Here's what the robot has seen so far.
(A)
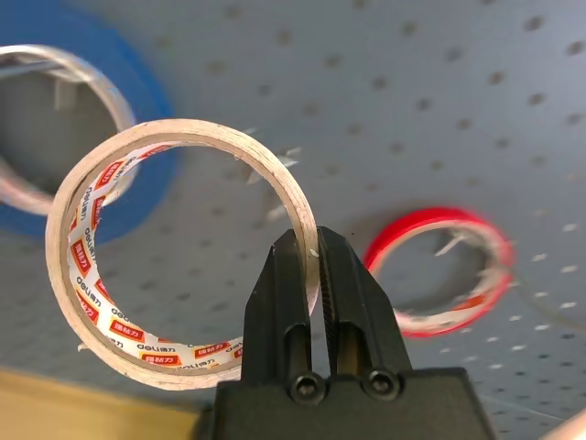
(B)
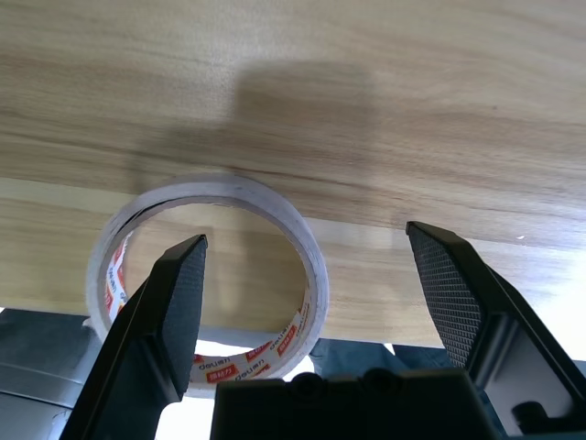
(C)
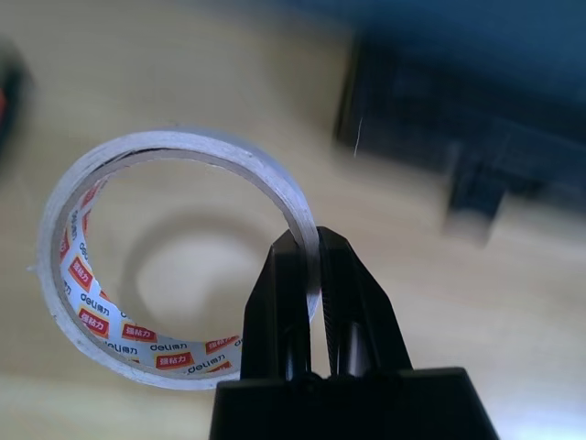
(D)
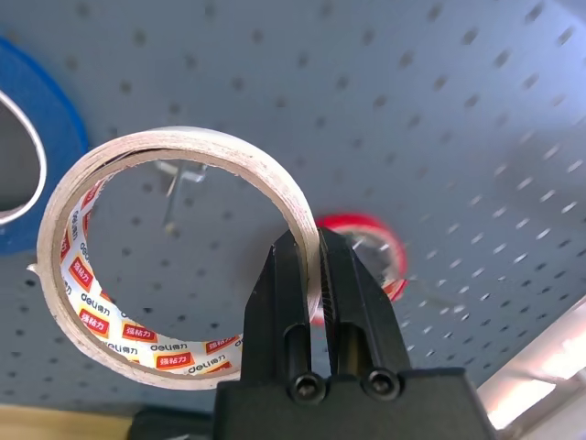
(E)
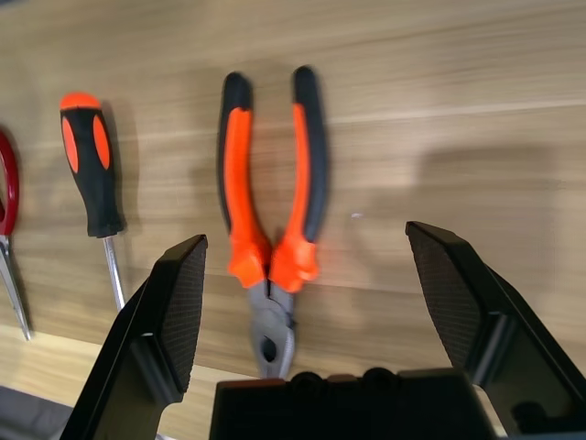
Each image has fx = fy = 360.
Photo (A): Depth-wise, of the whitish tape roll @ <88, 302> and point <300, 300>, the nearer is point <300, 300>.
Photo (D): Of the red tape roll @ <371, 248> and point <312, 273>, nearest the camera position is point <312, 273>.
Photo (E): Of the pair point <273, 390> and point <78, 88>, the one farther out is point <78, 88>.
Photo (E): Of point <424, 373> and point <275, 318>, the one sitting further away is point <275, 318>.
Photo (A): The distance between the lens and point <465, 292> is 288 millimeters.
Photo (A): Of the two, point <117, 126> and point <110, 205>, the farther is point <110, 205>.
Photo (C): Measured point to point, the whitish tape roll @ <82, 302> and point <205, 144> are 79 millimeters apart.
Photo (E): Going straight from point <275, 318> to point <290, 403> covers 131 millimeters.
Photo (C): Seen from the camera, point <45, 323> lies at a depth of 197 millimeters.
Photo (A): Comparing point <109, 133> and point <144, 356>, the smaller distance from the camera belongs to point <144, 356>.
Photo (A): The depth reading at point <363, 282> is 97 millimeters.
